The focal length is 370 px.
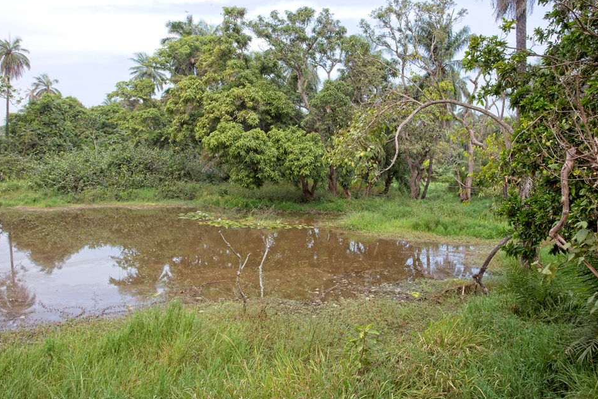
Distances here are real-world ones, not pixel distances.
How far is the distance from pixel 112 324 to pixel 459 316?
4.51m

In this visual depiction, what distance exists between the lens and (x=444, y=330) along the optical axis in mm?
4093

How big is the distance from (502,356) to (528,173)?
5.89 feet

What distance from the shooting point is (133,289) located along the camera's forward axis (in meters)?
7.28

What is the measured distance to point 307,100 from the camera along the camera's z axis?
1825 cm

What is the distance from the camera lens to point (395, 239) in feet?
37.6

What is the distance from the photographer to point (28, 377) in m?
3.30

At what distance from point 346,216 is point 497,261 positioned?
22.4 feet

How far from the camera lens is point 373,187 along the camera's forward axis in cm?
2216

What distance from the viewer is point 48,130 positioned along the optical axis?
84.1ft

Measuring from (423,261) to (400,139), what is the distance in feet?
32.8

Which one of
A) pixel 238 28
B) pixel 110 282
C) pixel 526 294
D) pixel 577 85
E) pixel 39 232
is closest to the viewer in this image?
pixel 577 85

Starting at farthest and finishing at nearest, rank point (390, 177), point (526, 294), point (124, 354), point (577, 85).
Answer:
point (390, 177)
point (526, 294)
point (124, 354)
point (577, 85)

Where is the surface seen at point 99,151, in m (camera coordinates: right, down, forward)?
(-11.60, -2.82, 21.87)

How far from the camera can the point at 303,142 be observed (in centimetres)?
1553

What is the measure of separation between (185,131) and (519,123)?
16796 mm

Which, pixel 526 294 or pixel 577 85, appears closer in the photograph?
pixel 577 85

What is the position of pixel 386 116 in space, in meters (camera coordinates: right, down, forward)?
(1.17, -1.11, 4.99)

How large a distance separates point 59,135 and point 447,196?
26.1 metres

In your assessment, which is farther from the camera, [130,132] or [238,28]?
[130,132]

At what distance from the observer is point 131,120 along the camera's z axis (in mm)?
23095

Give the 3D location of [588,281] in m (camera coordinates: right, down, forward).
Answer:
(2.86, 0.81, 3.68)

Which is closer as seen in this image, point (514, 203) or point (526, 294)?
point (514, 203)
